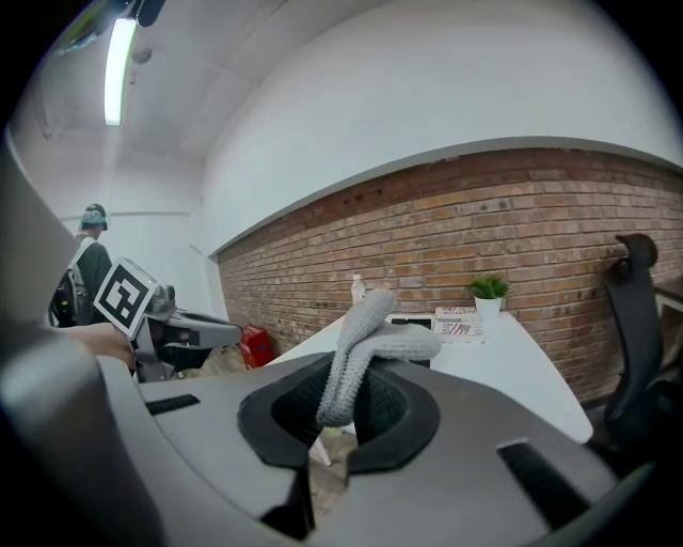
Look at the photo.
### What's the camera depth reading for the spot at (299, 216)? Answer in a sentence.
The camera sees the spot at (299, 216) at a depth of 1.1 metres.

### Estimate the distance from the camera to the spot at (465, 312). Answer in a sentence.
The depth of the spot at (465, 312) is 0.6 metres.

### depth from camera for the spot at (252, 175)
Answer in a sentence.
The z-distance from the camera to the spot at (252, 175) is 1.1 metres.

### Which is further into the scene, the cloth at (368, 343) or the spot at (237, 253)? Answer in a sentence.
Depth comparison of the cloth at (368, 343) and the spot at (237, 253): the farther is the spot at (237, 253).

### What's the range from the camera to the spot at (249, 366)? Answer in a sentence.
In this image, the depth of the spot at (249, 366) is roughly 1.4 metres.

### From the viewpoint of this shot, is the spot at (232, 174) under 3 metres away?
yes

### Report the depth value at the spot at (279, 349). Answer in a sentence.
The photo places the spot at (279, 349) at a depth of 1.4 metres.

